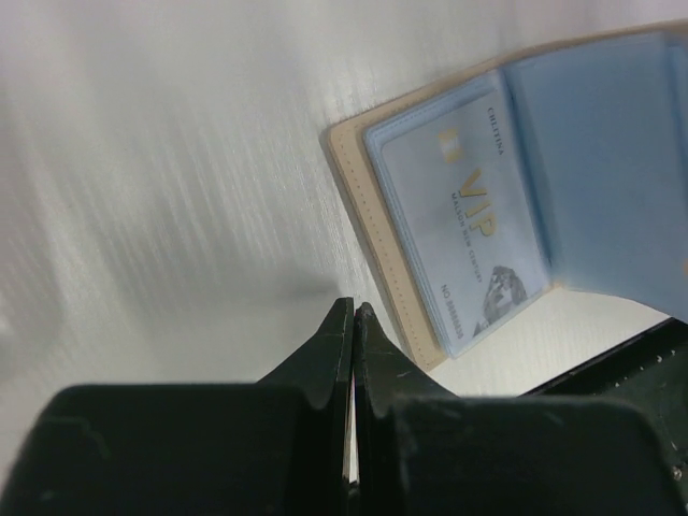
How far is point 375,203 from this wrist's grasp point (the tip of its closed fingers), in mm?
40

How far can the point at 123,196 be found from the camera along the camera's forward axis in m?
0.13

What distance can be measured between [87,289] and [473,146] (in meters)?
0.14

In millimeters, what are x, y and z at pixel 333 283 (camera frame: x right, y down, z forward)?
(-6, 9, 156)

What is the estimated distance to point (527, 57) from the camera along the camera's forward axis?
15.6 cm

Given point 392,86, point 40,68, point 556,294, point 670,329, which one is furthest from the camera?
point 670,329

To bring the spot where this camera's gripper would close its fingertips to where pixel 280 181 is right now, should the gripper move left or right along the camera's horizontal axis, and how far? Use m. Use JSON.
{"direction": "left", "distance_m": 0.024}

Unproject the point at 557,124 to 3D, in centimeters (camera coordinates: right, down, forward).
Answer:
(7.3, -4.7, 14.5)

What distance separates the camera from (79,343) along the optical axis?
132mm

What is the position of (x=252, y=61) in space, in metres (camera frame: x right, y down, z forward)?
(-0.030, -0.062, 0.130)

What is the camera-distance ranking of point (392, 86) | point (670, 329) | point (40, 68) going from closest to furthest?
1. point (40, 68)
2. point (392, 86)
3. point (670, 329)

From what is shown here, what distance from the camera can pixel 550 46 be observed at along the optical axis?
0.533ft

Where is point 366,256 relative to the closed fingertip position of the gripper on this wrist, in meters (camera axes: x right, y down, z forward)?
(0.005, -0.020, 0.009)

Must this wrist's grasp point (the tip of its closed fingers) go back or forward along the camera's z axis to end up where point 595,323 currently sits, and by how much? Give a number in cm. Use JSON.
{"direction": "forward", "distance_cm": 5.9}

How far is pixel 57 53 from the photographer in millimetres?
114

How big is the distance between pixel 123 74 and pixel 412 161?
95 millimetres

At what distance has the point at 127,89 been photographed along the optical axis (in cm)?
12.1

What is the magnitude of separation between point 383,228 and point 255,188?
49mm

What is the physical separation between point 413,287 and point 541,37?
0.360 ft

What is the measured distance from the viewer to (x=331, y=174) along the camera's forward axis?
0.15m

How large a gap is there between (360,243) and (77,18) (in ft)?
0.35

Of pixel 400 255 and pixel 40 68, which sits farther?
pixel 400 255

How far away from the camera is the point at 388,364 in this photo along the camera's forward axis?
0.09 metres

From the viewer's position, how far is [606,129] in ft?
0.43

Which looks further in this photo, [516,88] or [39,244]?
[516,88]

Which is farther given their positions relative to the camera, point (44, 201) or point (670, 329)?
point (670, 329)

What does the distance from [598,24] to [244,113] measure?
0.15 m
